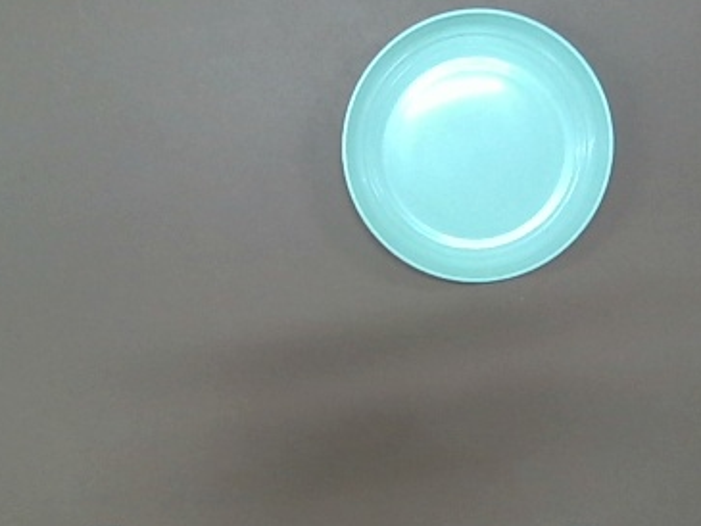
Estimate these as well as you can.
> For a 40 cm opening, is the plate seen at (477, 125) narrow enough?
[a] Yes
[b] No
[a]
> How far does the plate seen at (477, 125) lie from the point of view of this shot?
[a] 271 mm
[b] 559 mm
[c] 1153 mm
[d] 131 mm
[b]
